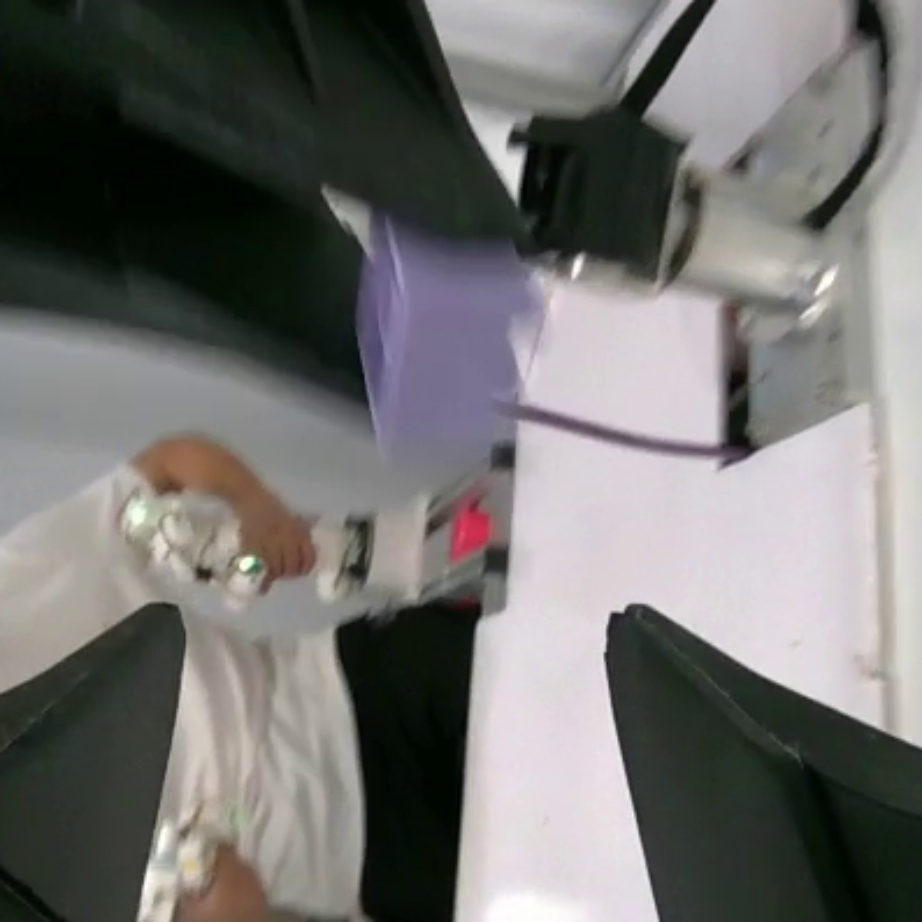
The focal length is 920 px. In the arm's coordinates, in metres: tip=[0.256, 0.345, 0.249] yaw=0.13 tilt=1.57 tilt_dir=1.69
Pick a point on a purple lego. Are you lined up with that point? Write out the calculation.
Purple lego: pixel (444, 303)
Going straight down, the gripper lands: right of the image
Offset right in the image ~ 0.046 m (measured in the arm's xy plane; from this camera angle, the point appears left of the landing spot)
Offset up in the image ~ 0.023 m
Image right, in the arm's axes = (cos(yaw), sin(yaw)) = (cos(0.13), sin(0.13)) = (0.992, 0.130)
Image up, in the arm's axes = (-sin(yaw), cos(yaw)) = (-0.130, 0.992)
Move = offset right * image right + offset up * image up = 0.046 * (0.992, 0.130) + 0.023 * (-0.130, 0.992) = (0.043, 0.029) m
Goal = tip + move = (0.256, 0.345) + (0.043, 0.029) = (0.299, 0.374) m
Distance to move = sqrt(0.043**2 + 0.029**2) = 0.052 m
Lined up (within 0.02 m)? 0.052 >= 0.02, so no
